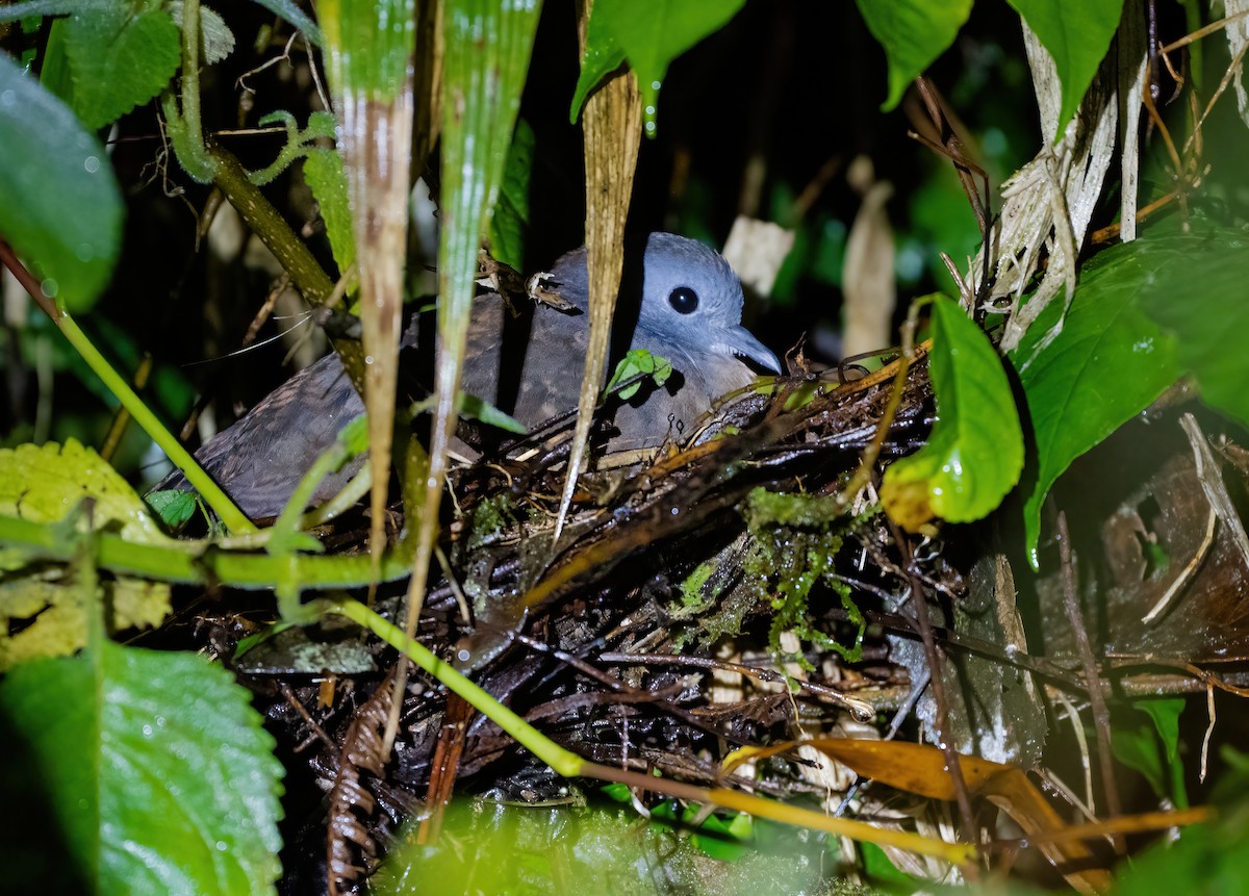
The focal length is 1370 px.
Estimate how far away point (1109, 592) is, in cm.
50.0
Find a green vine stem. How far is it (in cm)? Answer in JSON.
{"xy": [631, 778], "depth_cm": 37.5}
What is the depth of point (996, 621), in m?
0.454
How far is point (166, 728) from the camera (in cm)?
36.7
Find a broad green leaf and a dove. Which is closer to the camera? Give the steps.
Broad green leaf: pixel (1094, 364), depth ≈ 39.5 cm
Dove: pixel (518, 374), depth ≈ 53.2 cm
Comparison: 39.5 < 53.2
Answer: broad green leaf
